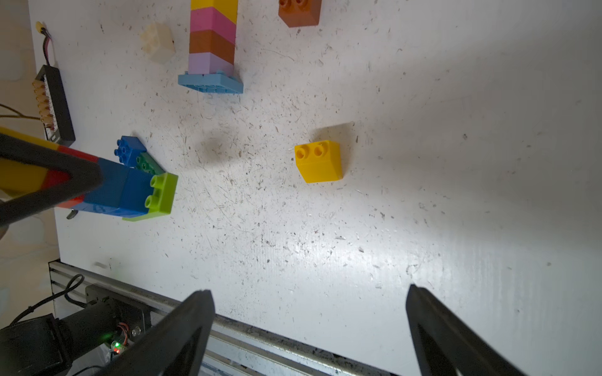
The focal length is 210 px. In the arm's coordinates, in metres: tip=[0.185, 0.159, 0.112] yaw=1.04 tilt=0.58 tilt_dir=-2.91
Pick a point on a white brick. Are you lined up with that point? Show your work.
White brick: at (157, 43)
Going straight down, the gripper lands at: (355, 237)
Offset right in the image ≈ -0.247 m
Offset up in the image ≈ 0.205 m
Image right, in the arm's axes = (cos(yaw), sin(yaw)) = (cos(1.04), sin(1.04)) = (0.506, 0.862)
Image up, in the arm's axes = (-sin(yaw), cos(yaw)) = (-0.862, 0.506)
Move = offset right × image right + offset up × image up = -0.247 × (0.506, 0.862) + 0.205 × (-0.862, 0.506) = (-0.302, -0.109) m
New position = tip + move = (0.185, 0.159) + (-0.302, -0.109) = (-0.117, 0.050) m
Distance to move = √((-0.302)² + (-0.109)²) = 0.321 m
Lined up (within 0.02 m)? 0.321 ≥ 0.02, so no
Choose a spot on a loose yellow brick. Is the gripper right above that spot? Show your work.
Loose yellow brick: at (319, 160)
Going straight down, the gripper lands at: (355, 237)
Offset right in the image ≈ -0.025 m
Offset up in the image ≈ 0.064 m
Image right, in the arm's axes = (cos(yaw), sin(yaw)) = (cos(1.04), sin(1.04)) = (0.506, 0.862)
Image up, in the arm's axes = (-sin(yaw), cos(yaw)) = (-0.862, 0.506)
Move = offset right × image right + offset up × image up = -0.025 × (0.506, 0.862) + 0.064 × (-0.862, 0.506) = (-0.068, 0.011) m
New position = tip + move = (0.185, 0.159) + (-0.068, 0.011) = (0.117, 0.170) m
Distance to move = √((-0.068)² + 0.011²) = 0.069 m
Lined up (within 0.02 m)? 0.069 ≥ 0.02, so no
